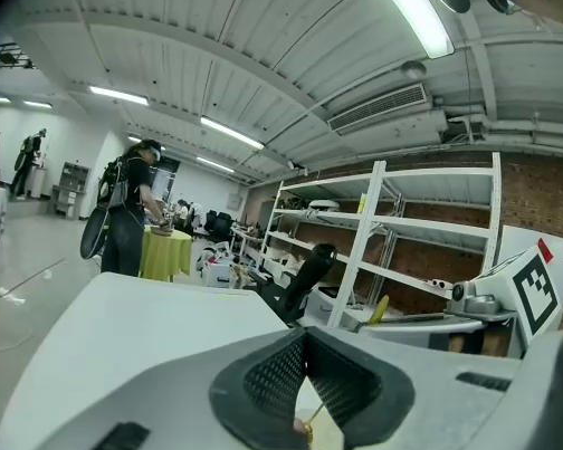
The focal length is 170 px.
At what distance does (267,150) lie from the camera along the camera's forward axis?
397.0 cm

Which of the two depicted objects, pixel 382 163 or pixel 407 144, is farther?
pixel 407 144

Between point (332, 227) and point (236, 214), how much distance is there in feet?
14.21

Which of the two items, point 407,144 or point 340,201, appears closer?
point 407,144

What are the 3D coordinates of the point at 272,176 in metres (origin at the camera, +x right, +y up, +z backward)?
(-0.321, 1.570, -5.512)

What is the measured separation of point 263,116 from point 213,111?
40.52 inches

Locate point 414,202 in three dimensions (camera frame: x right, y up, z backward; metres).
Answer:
(1.501, 0.295, -1.592)

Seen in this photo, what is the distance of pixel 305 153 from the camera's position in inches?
147.40

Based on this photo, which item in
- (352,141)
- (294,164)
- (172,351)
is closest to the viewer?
(172,351)

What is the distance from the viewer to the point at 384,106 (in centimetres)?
144.3

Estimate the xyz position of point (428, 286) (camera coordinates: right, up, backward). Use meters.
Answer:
(0.945, -0.379, -0.809)

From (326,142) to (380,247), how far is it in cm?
220.5

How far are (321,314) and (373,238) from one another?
1.23m

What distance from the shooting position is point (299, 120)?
261.7 centimetres

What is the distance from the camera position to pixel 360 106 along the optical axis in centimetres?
165.6

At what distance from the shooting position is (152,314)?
0.37 metres

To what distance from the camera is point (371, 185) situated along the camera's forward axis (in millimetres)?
1479

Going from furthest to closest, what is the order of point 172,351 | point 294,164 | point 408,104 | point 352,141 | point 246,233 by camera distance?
point 246,233
point 294,164
point 352,141
point 408,104
point 172,351

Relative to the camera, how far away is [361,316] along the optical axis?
118.9 centimetres

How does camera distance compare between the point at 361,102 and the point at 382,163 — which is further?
the point at 361,102

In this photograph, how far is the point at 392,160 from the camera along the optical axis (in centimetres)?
202.5

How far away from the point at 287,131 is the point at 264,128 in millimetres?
504

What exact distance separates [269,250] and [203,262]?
110.6cm
